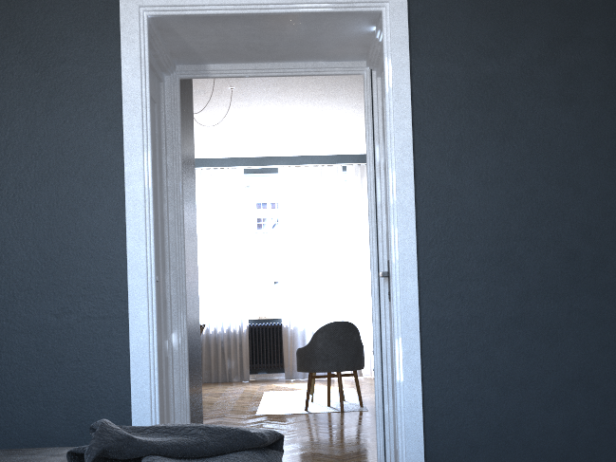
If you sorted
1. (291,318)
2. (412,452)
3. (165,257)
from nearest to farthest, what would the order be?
1. (412,452)
2. (165,257)
3. (291,318)

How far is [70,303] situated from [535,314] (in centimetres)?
191

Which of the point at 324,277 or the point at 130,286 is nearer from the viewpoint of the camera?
the point at 130,286

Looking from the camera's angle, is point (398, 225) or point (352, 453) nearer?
point (398, 225)

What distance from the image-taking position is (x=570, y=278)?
346cm

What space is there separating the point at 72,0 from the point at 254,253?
7912mm

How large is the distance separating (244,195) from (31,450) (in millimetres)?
8891

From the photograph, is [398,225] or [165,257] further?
[165,257]

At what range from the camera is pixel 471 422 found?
3405 mm

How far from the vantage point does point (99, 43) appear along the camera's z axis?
3.52 metres

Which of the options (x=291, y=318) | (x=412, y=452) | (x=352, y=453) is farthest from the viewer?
(x=291, y=318)

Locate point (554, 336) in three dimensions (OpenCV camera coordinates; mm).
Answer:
(1024, 436, 3439)

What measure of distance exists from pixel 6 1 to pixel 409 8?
1.65m

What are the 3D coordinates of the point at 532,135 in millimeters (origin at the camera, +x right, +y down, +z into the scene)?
(938, -399, 3513)

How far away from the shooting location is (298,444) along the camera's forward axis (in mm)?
5735

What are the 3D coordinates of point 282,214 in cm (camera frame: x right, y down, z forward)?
(-33, -21, 1100)

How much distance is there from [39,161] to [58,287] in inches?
20.4

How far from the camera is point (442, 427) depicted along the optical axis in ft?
11.2

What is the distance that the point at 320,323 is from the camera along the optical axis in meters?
10.8

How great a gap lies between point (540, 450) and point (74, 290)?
2.02 metres

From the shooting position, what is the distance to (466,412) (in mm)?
3408

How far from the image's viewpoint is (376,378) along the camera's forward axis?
4.36 m

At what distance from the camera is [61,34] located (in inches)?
139
